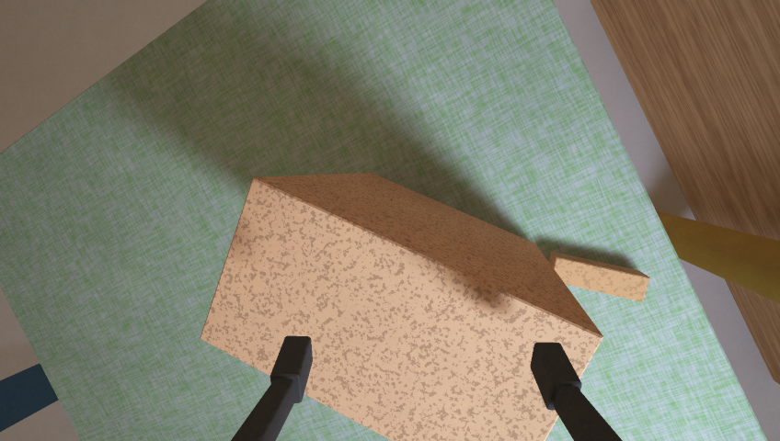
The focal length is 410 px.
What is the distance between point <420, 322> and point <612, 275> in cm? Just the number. 21.5
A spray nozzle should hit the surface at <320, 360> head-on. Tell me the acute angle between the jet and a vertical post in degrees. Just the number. 0
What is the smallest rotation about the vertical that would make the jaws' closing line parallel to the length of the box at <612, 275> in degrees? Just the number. 10
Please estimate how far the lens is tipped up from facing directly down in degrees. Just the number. 14
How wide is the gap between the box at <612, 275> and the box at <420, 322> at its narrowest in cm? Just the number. 1.5
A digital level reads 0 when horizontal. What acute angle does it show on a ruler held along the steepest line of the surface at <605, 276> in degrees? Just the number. 0
